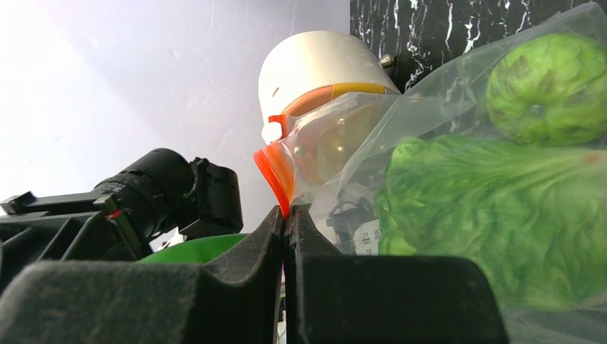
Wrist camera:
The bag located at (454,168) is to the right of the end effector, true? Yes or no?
Yes

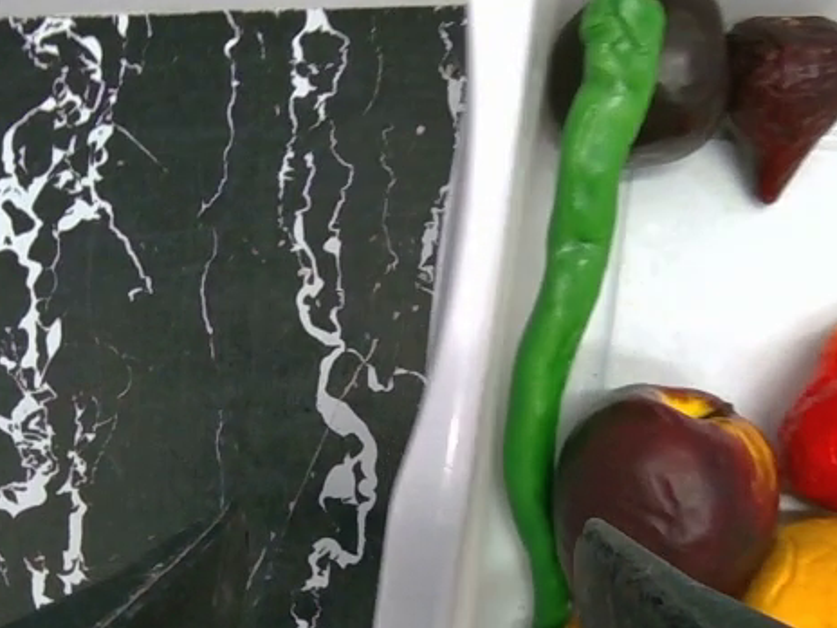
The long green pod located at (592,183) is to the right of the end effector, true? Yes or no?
Yes

